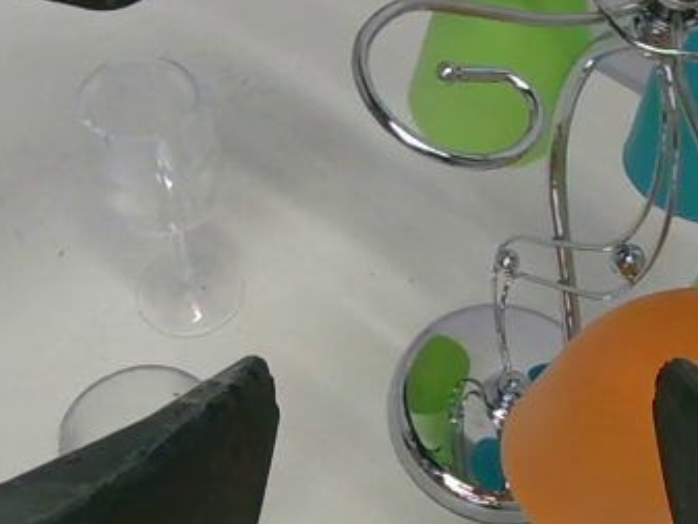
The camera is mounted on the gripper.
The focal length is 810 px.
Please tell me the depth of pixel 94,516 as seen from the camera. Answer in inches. It's about 3.3 in away.
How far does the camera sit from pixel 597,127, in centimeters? It's roughly 66.5 cm from the lens.
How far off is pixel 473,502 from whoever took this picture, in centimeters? It's roughly 46.8 cm from the lens.
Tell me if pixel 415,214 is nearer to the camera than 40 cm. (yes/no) No
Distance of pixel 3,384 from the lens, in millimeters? About 523 mm.
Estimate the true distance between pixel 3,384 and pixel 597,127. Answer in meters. roughly 0.481 m
